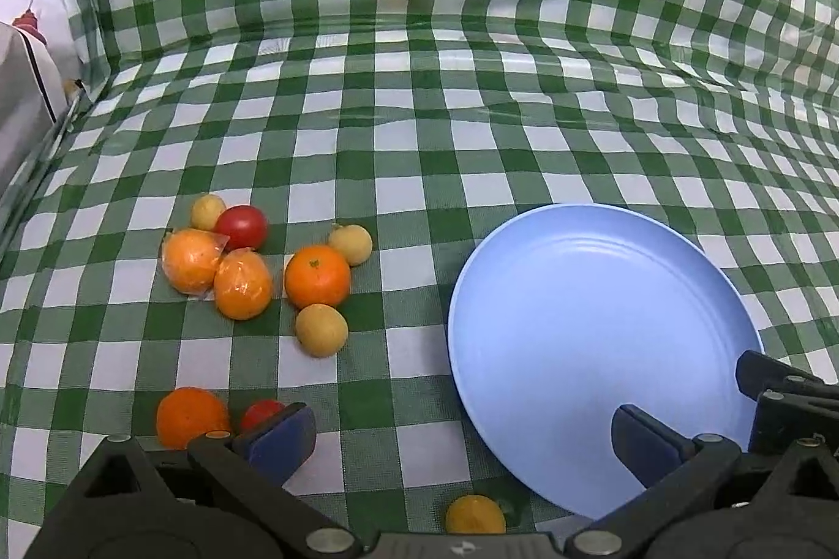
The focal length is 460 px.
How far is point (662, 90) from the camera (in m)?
0.424
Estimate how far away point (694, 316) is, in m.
0.278
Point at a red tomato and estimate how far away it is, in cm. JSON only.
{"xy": [245, 225], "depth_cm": 25.2}
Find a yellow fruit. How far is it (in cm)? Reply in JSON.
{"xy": [320, 327], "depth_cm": 22.7}
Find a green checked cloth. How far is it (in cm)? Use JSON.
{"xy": [429, 67], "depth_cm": 38.9}
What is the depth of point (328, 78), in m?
0.370
